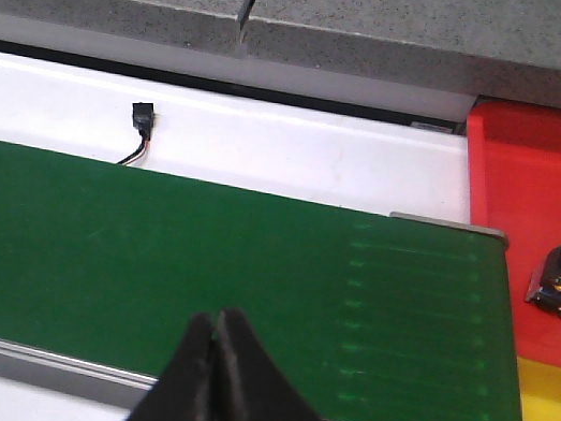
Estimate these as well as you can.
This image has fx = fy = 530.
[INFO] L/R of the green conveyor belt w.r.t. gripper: left
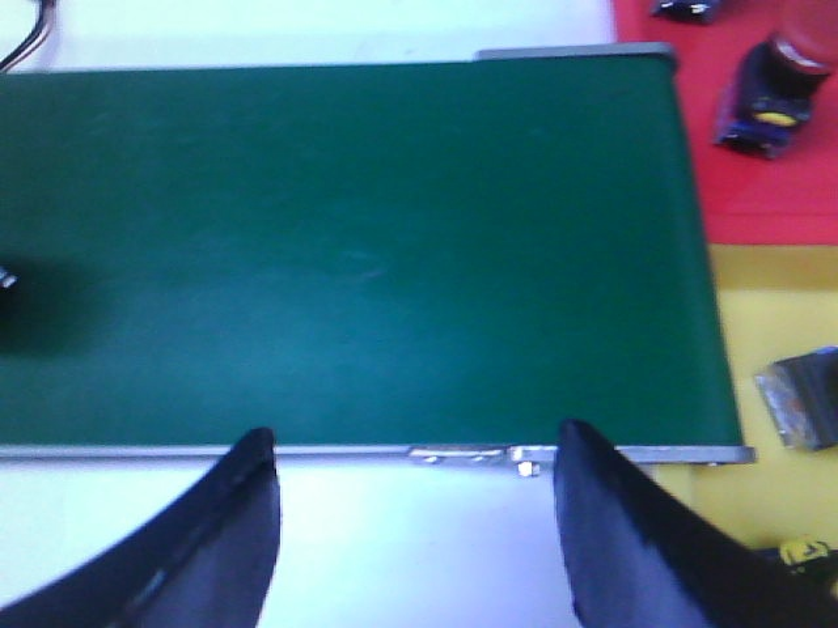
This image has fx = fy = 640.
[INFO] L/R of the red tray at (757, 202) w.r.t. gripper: right
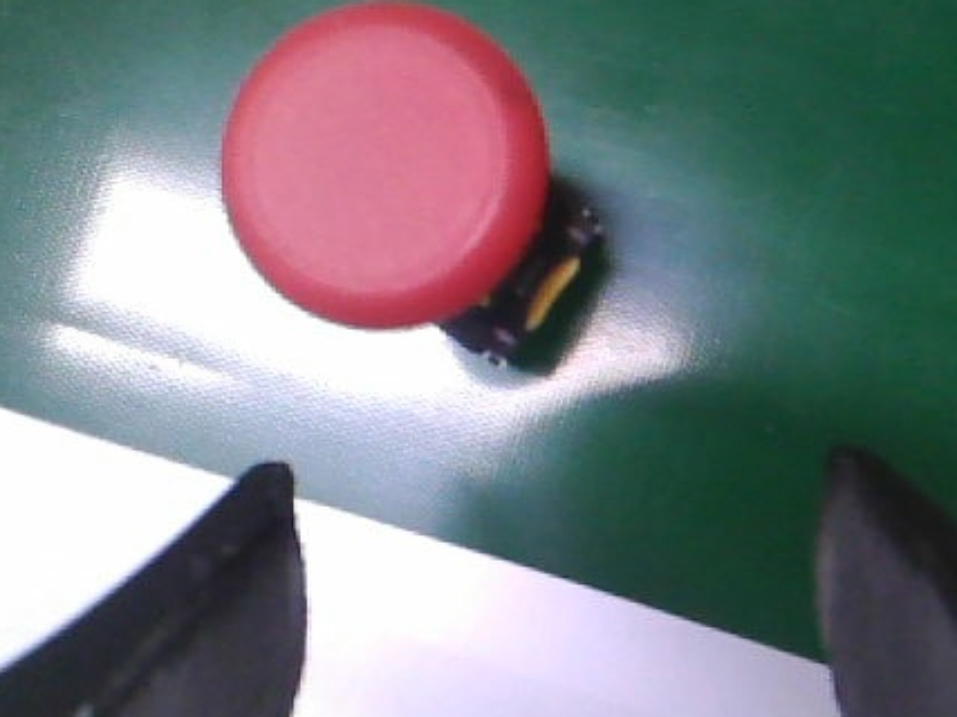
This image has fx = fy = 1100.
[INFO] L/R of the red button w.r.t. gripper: left
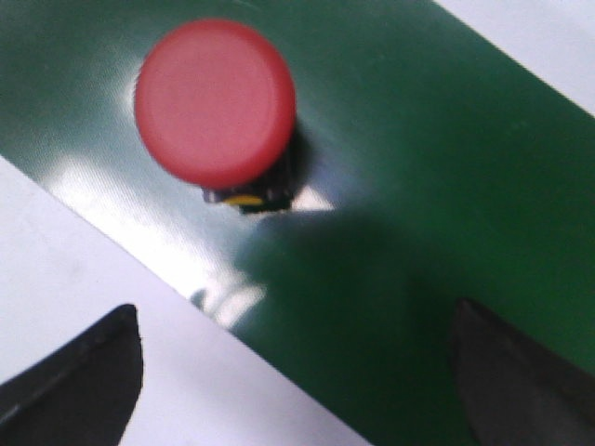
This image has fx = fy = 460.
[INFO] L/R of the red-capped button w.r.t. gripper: left
